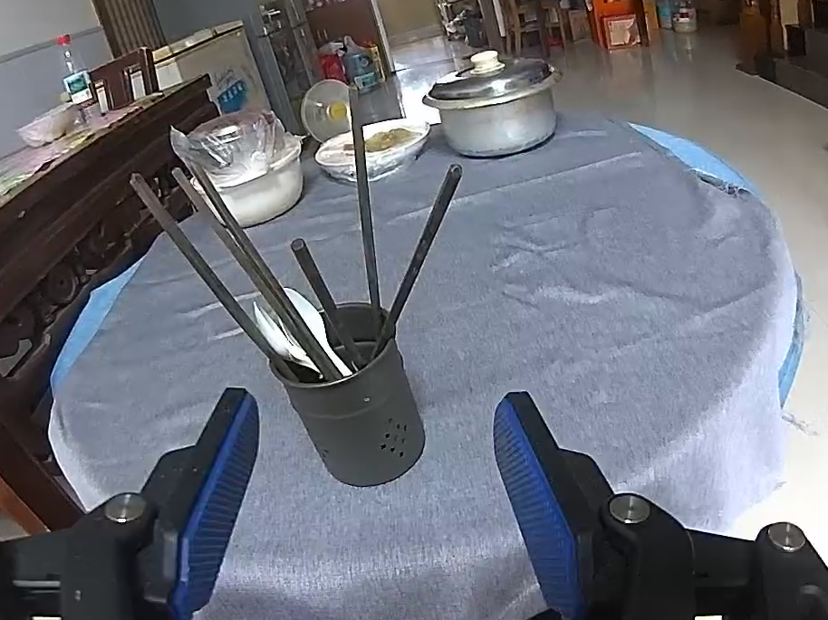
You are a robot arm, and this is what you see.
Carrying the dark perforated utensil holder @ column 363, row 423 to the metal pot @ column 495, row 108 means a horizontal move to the right in the frame.
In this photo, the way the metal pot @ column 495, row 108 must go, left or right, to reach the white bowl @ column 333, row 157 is left.
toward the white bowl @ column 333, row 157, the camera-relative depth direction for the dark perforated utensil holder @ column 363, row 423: farther
